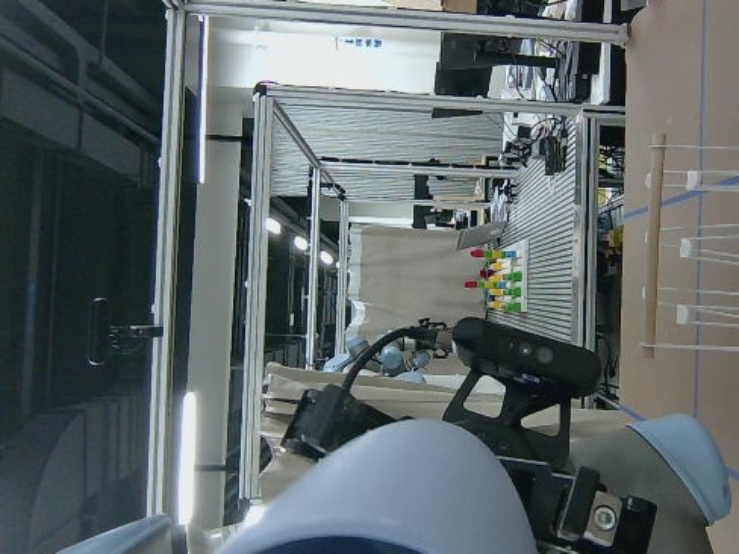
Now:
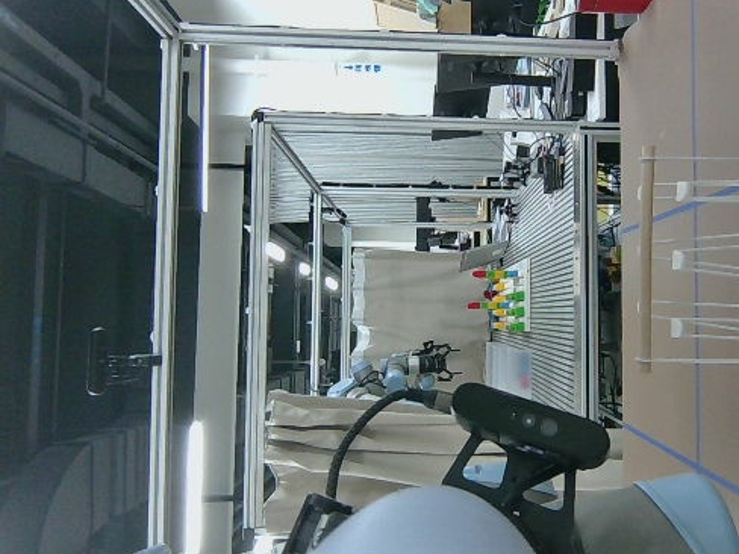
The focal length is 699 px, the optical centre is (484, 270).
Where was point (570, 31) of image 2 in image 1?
[576, 12]
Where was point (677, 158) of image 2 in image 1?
[686, 146]
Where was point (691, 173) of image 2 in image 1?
[697, 161]
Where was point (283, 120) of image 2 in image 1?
[286, 94]
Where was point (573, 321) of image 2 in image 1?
[570, 303]
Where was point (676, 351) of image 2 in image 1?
[679, 338]
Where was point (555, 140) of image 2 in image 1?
[557, 121]
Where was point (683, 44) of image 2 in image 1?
[694, 31]
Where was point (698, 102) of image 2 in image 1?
[708, 90]
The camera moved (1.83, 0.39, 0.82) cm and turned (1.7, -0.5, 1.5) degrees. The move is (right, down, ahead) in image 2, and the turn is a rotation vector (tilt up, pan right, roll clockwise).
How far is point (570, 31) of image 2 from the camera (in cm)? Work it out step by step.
Same point in image 1: (576, 12)
Lens distortion: small
Without the rotation = (576, 12) rotated by (-1.7, 0.5, -1.5) degrees = (575, 33)
Shift in x = 575 - 570 = 5 px, too small to triangulate
Depth by eye ~ 224.0 cm
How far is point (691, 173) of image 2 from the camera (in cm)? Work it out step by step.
Same point in image 1: (697, 161)
Lens distortion: small
Without the rotation = (697, 161) rotated by (-1.7, 0.5, -1.5) degrees = (700, 176)
Shift in x = 700 - 691 = 9 px, too small to triangulate
Depth by eye ~ 109.7 cm
